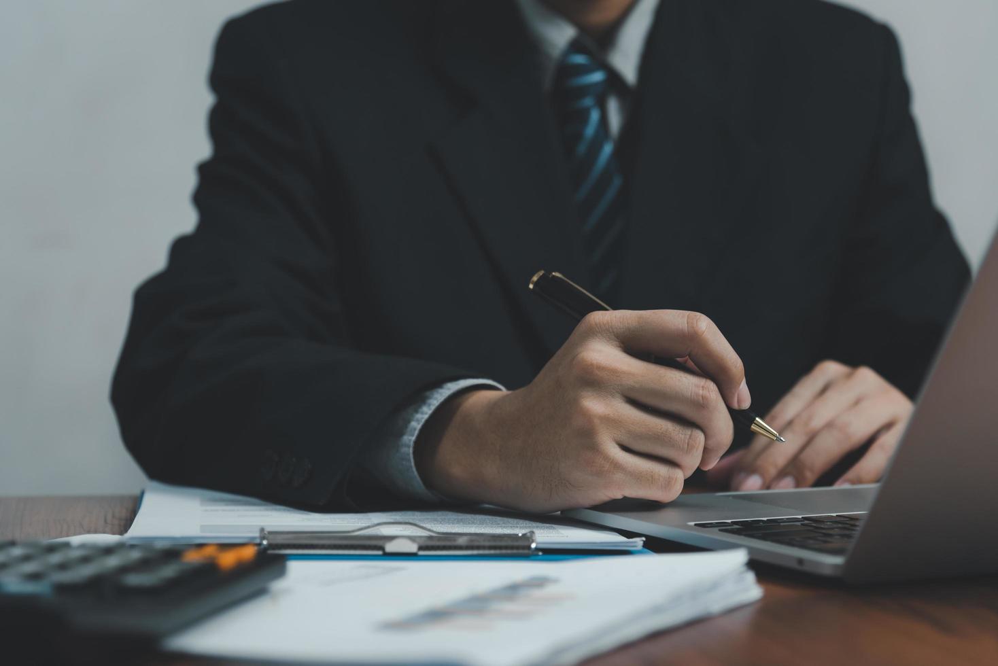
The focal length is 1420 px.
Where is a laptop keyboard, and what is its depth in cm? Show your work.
Pixel: (799, 531)
Edges: (693, 523), (856, 531)
Size in pixels = sqrt((856 - 693)^2 + (531 - 523)^2) = 163 px
Actual size ≈ 6.8 cm
Depth = focal length * actual size / size in pixels = 1420 * 6.8 / 163 = 59.2 cm
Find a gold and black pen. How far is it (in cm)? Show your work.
Pixel: (590, 302)
Edges: (536, 274), (786, 440)
Size in pixels = sqrt((786 - 536)^2 + (440 - 274)^2) = 300 px
Actual size ≈ 14.6 cm
Depth = focal length * actual size / size in pixels = 1420 * 14.6 / 300 = 69.1 cm
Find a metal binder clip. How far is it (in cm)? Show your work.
Pixel: (396, 541)
Edges: (260, 541), (535, 544)
Size in pixels = sqrt((535 - 260)^2 + (544 - 541)^2) = 275 px
Actual size ≈ 10.7 cm
Depth = focal length * actual size / size in pixels = 1420 * 10.7 / 275 = 55.3 cm
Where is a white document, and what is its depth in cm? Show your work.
Pixel: (260, 514)
Edges: (141, 514), (640, 541)
Size in pixels = sqrt((640 - 141)^2 + (541 - 514)^2) = 500 px
Actual size ≈ 22.3 cm
Depth = focal length * actual size / size in pixels = 1420 * 22.3 / 500 = 63.3 cm
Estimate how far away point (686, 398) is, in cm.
62.2
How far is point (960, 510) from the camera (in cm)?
52.3
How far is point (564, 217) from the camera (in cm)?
95.8
